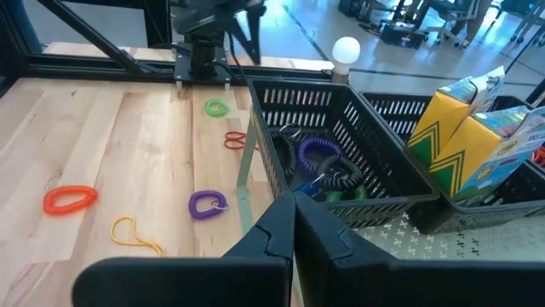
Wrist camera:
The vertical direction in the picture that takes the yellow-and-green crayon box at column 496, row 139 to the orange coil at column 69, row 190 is down.
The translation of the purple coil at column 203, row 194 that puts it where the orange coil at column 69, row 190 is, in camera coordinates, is 17 centimeters to the left, 1 centimeter up and 3 centimeters back.
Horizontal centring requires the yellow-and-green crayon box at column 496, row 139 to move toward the left.
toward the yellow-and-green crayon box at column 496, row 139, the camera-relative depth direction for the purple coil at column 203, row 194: closer
